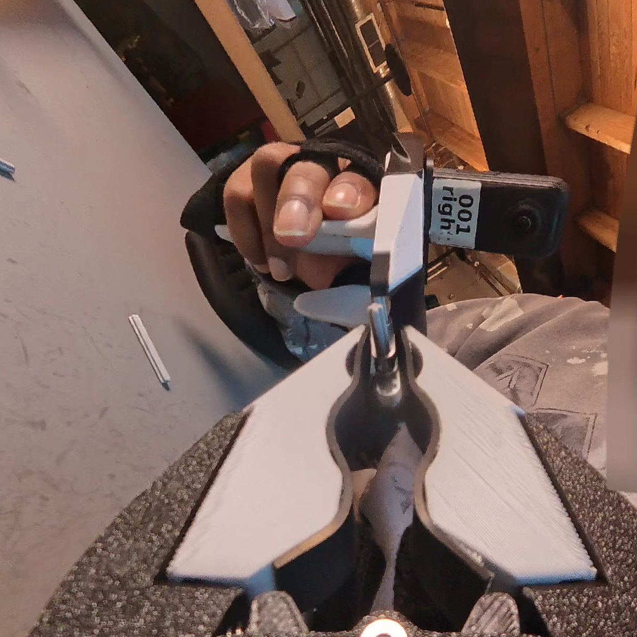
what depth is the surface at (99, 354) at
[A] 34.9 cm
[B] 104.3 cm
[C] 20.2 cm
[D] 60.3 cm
C
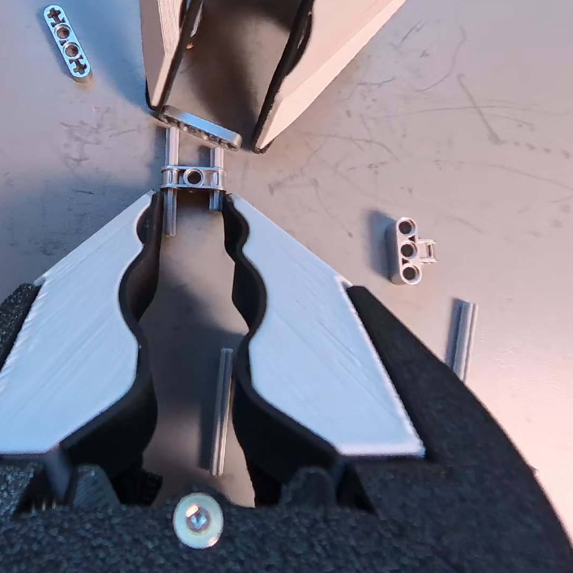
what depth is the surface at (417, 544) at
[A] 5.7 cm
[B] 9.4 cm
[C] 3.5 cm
A
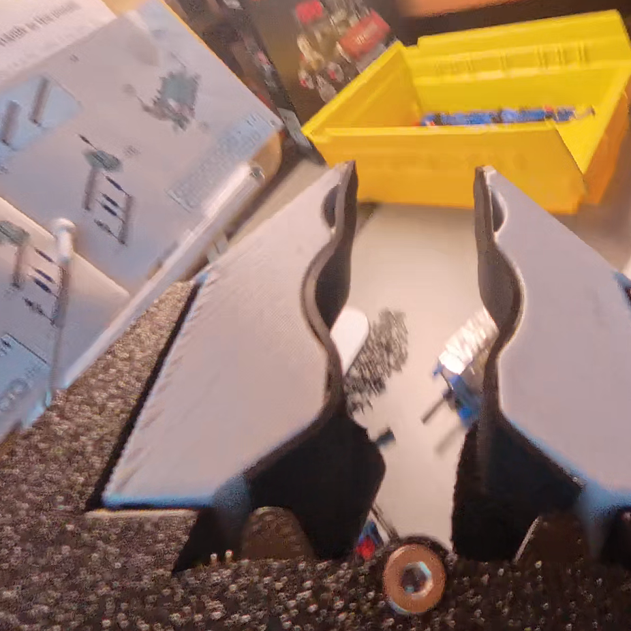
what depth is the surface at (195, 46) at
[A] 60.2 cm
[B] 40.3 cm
B
